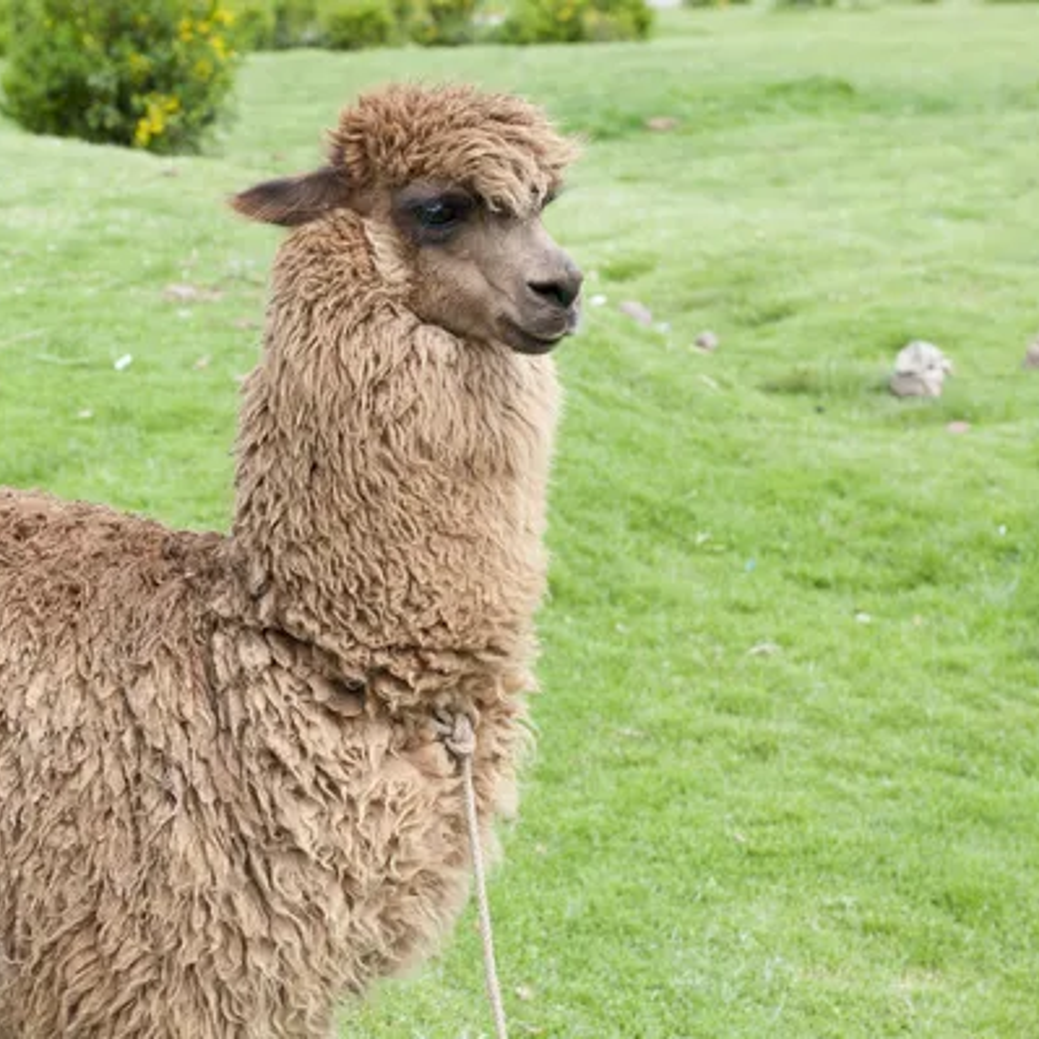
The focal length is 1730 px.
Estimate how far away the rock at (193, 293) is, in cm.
986.7
